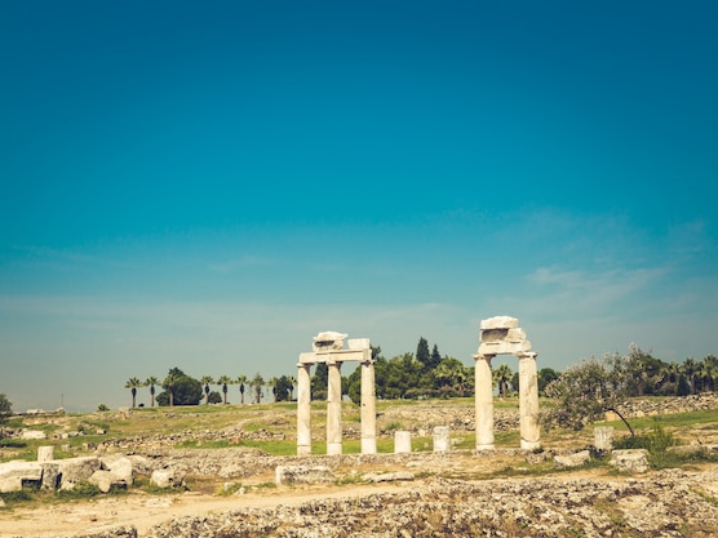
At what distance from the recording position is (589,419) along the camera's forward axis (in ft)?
126

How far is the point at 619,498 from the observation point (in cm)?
2366

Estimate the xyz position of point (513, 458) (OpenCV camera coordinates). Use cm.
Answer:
(790, 973, 3849)

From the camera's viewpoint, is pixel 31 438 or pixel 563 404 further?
pixel 31 438

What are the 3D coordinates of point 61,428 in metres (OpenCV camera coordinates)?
(-28.00, 15.08, 70.11)

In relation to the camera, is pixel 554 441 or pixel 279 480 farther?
pixel 554 441

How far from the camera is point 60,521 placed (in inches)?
888

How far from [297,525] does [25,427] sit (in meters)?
62.6

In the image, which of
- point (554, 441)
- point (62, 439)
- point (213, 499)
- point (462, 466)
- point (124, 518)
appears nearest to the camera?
point (124, 518)

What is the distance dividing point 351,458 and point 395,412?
3526 centimetres

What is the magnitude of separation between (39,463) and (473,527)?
18.6m

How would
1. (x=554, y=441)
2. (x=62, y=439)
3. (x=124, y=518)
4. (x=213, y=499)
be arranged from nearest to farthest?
(x=124, y=518) < (x=213, y=499) < (x=554, y=441) < (x=62, y=439)

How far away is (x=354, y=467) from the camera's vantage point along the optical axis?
38.2 meters

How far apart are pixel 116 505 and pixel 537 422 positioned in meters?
23.4

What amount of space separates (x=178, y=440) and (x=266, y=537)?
42.5 metres

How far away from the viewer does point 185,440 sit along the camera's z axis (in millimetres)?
59093

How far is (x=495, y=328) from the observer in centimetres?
4230

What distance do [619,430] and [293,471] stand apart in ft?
81.3

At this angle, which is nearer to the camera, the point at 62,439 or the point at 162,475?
the point at 162,475

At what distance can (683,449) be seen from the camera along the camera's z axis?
3417cm

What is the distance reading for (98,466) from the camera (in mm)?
31101

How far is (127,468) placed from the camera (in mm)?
30386

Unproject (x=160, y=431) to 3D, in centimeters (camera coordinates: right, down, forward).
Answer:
(-1857, 1526, 6993)
